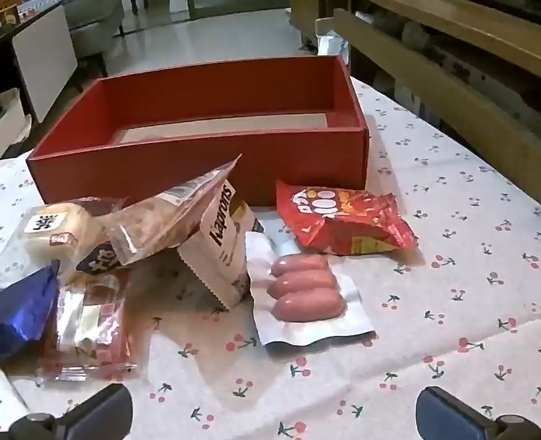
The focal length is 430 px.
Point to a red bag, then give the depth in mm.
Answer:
(343, 219), 300 mm

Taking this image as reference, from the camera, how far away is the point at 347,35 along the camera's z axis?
83.5 cm

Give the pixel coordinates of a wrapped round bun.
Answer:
(57, 230)

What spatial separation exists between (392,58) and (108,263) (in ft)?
1.823

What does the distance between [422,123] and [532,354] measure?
0.313m

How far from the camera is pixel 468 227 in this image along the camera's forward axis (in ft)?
1.074

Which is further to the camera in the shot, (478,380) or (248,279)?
(248,279)

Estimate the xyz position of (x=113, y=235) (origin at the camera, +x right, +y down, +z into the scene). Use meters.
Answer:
(-0.080, 0.006, 0.211)

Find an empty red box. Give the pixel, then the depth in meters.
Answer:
[206, 154], 0.332 meters

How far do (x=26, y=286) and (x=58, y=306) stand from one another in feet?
0.117

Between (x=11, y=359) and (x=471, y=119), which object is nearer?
(x=11, y=359)

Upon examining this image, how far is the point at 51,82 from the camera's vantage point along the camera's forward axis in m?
1.227

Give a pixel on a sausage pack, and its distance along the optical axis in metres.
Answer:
(308, 289), 0.271 metres

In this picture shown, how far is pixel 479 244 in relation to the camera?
311 millimetres

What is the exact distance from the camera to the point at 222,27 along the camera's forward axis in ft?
7.175

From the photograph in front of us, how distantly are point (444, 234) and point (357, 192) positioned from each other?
77 millimetres

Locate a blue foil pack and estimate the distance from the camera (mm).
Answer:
(7, 318), 236 mm

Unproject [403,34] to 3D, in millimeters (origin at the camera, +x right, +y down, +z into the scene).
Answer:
(206, -296, 616)

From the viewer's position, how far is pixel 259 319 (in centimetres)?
25.6

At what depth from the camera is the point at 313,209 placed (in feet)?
1.036

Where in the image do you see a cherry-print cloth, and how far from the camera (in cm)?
(475,292), 27.4 cm

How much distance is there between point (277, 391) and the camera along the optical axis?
228 millimetres

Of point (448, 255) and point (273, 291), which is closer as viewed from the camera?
point (273, 291)
